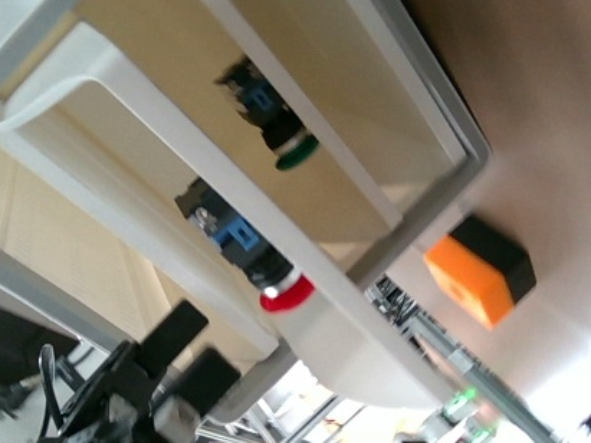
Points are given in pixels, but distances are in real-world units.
distance point 485,135 to point 419,88:
6.7 centimetres.
point 554,199-point 504,366 closer to camera:
Point 554,199.
point 258,127 or point 338,347 in front:
Point 338,347.
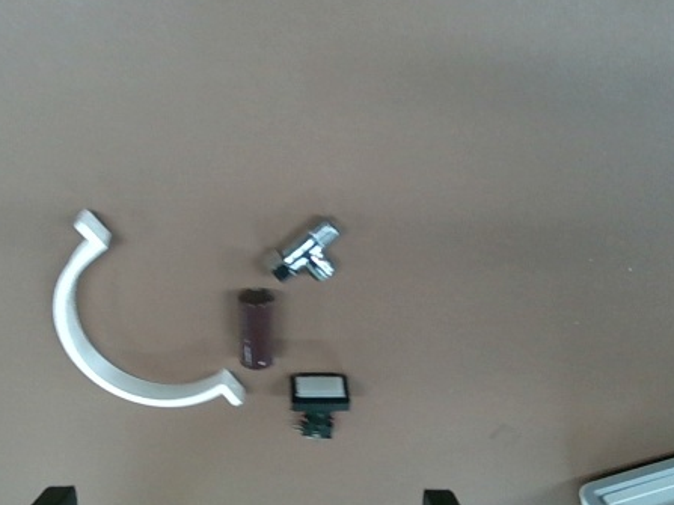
distance point 324,181 to point 238,272:
9.9 centimetres.
point 106,48-point 238,272 closer to camera:
Point 106,48.
point 581,424 or point 272,76 in front:
Point 272,76.
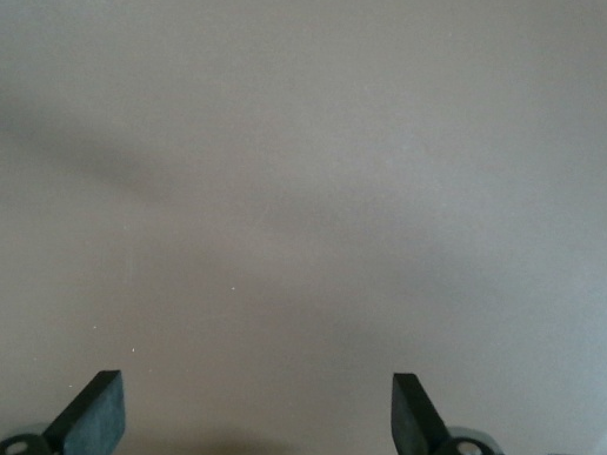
distance point 517,33 to point 482,152:
9.3 centimetres.
point 279,33-point 545,227 closer to camera:
Point 279,33.
point 517,33 or point 544,268 in front:
Point 517,33.
